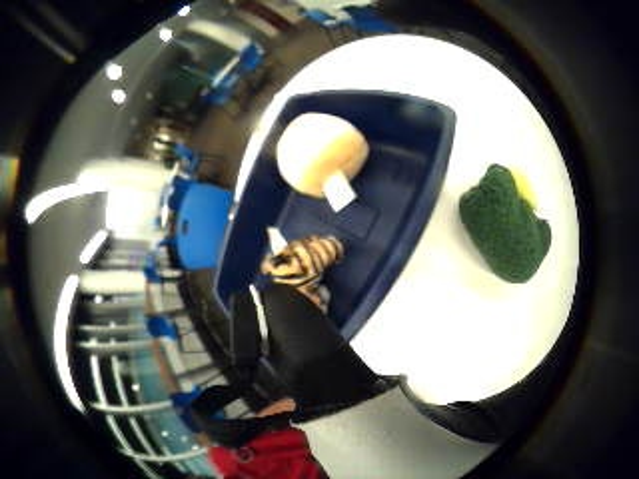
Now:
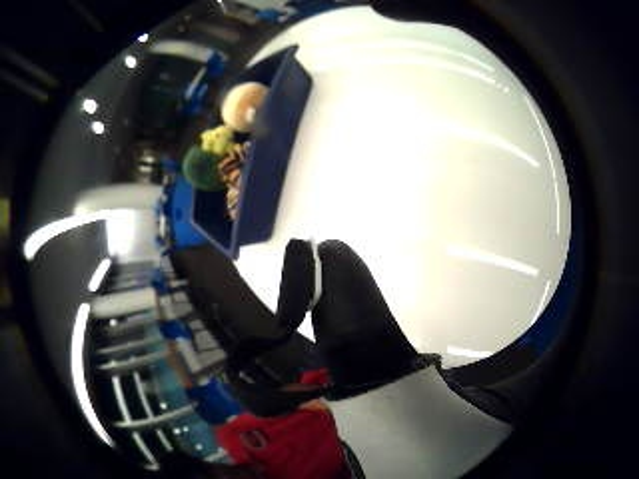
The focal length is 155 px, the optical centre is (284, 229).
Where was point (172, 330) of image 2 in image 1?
[159, 325]
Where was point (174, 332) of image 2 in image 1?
[160, 328]
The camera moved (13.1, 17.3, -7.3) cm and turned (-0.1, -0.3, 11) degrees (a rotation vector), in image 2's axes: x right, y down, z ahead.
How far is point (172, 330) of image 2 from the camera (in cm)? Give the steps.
Same point in image 1: (159, 325)
Lens distortion: too large to triangulate
Depth: about 128.7 cm
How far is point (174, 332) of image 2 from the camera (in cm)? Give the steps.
Same point in image 1: (160, 328)
Lens distortion: too large to triangulate
Depth: about 128.1 cm
